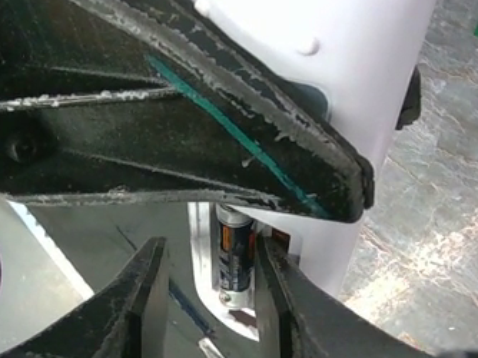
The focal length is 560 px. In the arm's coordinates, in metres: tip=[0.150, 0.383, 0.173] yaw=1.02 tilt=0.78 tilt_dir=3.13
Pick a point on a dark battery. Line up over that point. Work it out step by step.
Dark battery: at (238, 228)
Going straight down, the gripper lands at: (209, 248)
Offset right in the image: about 0.013 m
Offset up in the image: about 0.010 m
Image right, in the arm's axes = (cos(yaw), sin(yaw)) = (cos(1.02), sin(1.02)) = (0.523, 0.852)
Image up, in the arm's axes = (-sin(yaw), cos(yaw)) = (-0.852, 0.523)
Move = offset right * image right + offset up * image up = 0.013 * (0.523, 0.852) + 0.010 * (-0.852, 0.523) = (-0.002, 0.016) m
New position = tip + move = (0.150, 0.383) + (-0.002, 0.016) = (0.148, 0.399) m
Distance to move = sqrt((-0.002)^2 + 0.016^2) = 0.016 m
Lined up before the move (within 0.02 m)? 0.016 < 0.02, so yes
